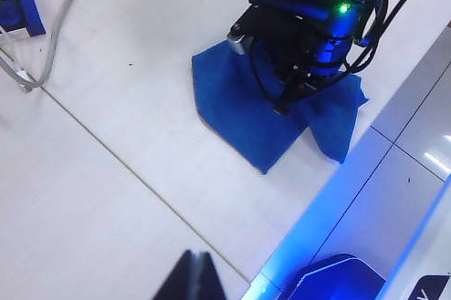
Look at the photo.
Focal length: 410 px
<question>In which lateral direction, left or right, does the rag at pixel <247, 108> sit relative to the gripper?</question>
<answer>right</answer>
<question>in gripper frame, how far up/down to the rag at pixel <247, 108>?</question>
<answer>down 200 millimeters</answer>
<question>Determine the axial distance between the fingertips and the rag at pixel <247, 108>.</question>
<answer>around 392 millimeters</answer>
